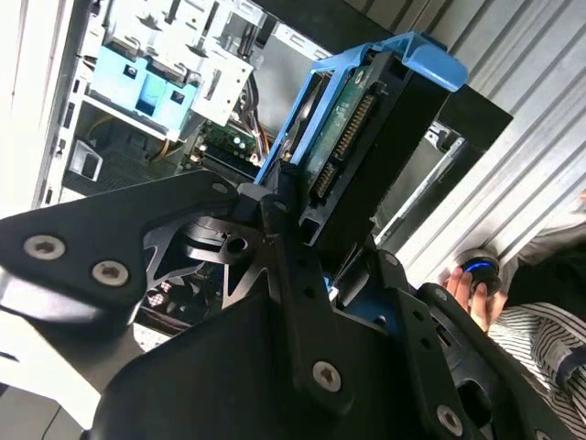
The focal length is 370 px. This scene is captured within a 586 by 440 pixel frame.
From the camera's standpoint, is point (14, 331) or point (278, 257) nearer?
point (14, 331)

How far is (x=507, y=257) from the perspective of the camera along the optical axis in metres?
0.60

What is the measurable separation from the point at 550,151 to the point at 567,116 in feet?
0.16

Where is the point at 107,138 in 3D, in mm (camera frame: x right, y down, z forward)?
(-247, -107, 485)

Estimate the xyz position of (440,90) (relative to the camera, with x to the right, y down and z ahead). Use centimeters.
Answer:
(4.4, -3.7, 10.5)

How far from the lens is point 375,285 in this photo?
11.3 cm

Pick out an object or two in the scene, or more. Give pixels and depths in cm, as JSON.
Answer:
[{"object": "disk", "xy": [366, 137], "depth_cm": 11.3}]

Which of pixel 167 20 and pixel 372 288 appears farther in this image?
pixel 167 20

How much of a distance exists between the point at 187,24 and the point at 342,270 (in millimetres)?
263

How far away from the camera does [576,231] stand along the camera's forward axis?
0.79m

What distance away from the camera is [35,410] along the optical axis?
1.35m

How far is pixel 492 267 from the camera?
0.57 meters

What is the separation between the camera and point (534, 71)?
1.495 ft

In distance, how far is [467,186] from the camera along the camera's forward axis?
53.8 centimetres

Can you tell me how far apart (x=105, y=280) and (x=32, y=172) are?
0.36 meters

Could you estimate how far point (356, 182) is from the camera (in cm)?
11.5

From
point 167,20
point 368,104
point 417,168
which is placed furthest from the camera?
point 417,168

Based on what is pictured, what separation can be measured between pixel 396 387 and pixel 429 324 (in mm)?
22
